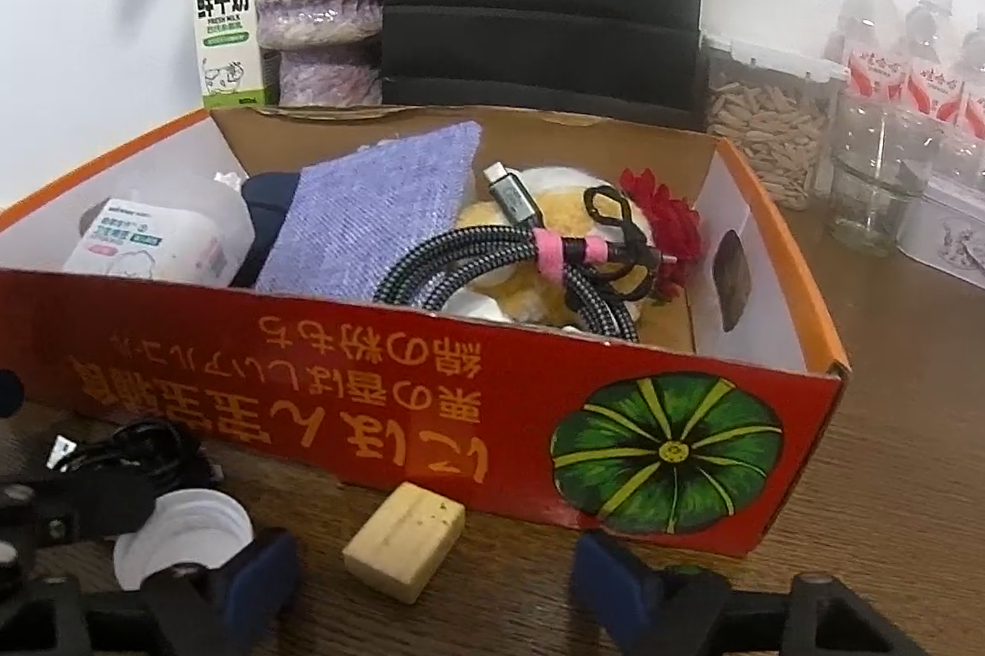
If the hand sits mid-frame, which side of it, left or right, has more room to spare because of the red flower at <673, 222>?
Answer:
left
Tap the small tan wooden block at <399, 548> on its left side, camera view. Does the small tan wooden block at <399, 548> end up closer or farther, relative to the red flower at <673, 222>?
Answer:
closer
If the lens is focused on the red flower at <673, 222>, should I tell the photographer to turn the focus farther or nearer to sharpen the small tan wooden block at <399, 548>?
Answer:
nearer
